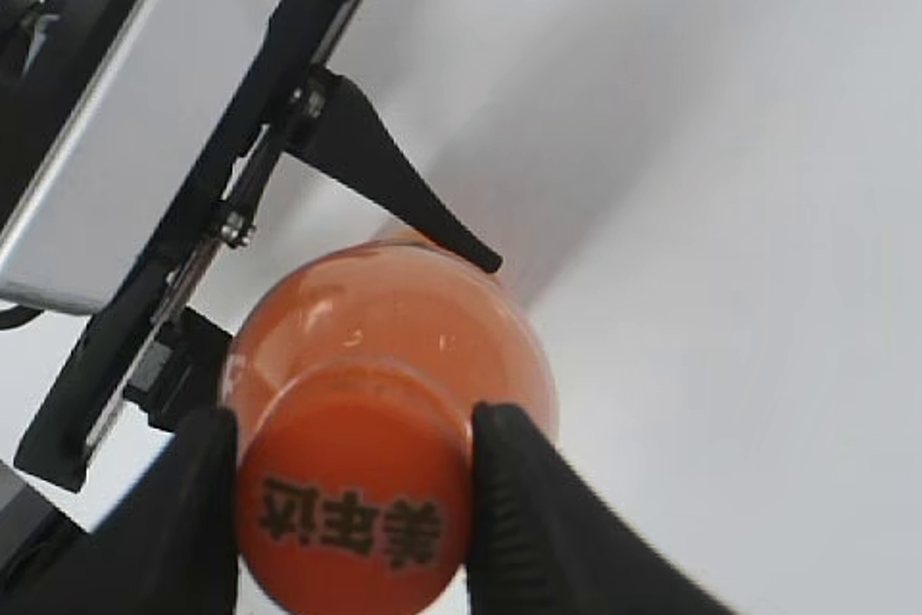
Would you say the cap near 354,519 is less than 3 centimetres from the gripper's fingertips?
Yep
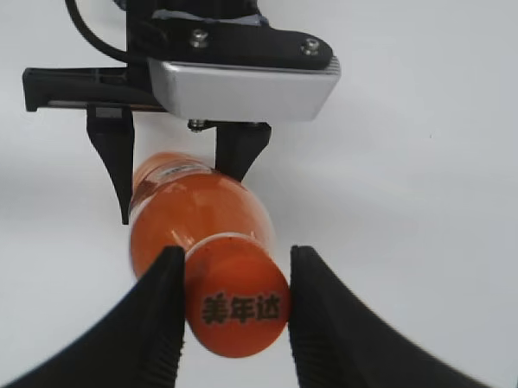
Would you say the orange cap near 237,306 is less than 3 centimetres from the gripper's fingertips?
Yep
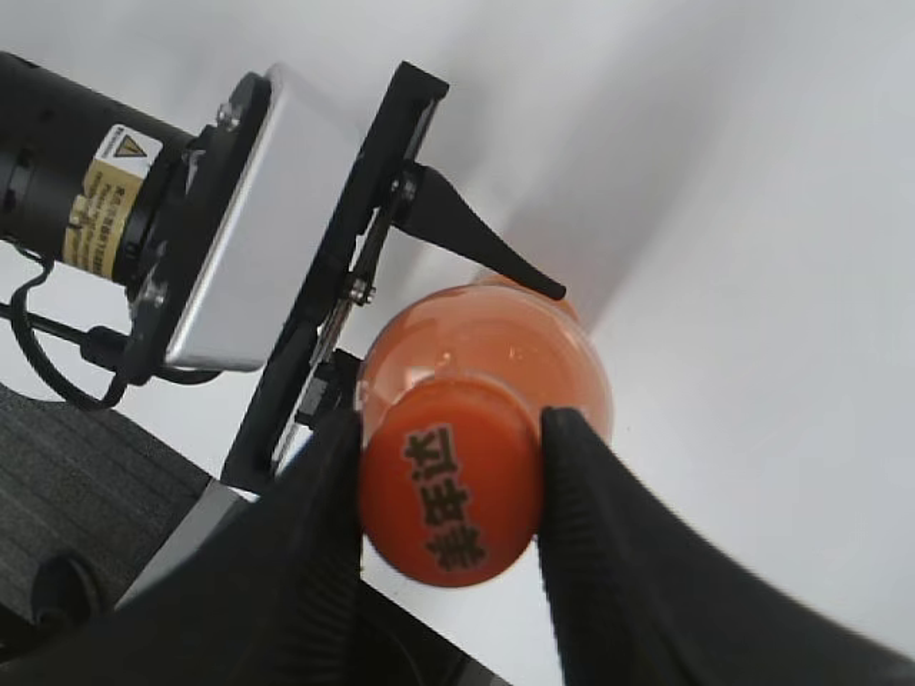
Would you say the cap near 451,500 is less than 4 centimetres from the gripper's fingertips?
Yep
